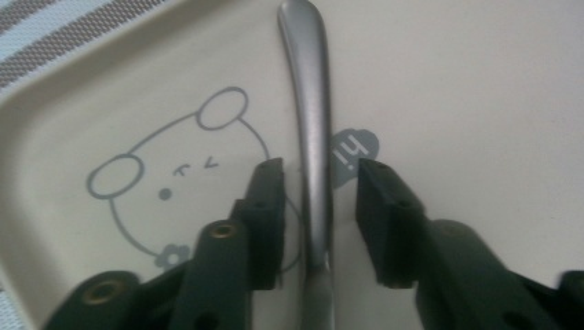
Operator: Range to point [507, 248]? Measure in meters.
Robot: about 0.114 m
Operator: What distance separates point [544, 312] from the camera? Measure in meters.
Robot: about 0.047 m
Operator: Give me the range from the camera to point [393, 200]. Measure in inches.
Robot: about 2.9 in
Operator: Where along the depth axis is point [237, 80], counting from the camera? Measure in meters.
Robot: about 0.118 m
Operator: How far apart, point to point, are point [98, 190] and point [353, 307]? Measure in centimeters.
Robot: about 10.1 cm
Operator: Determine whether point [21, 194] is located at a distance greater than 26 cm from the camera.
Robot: no
